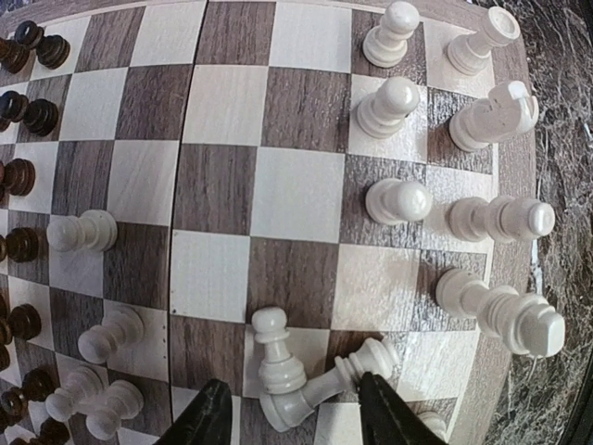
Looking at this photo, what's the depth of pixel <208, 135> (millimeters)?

106 mm or so.

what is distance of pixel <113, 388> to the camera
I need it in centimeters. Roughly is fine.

It's about 10 cm away.

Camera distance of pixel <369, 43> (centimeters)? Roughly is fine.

Its depth is about 10 cm.

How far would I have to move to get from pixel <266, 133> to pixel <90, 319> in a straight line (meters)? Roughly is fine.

Just about 0.10 m.

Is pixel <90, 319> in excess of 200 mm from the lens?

no

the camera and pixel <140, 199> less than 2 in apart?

no

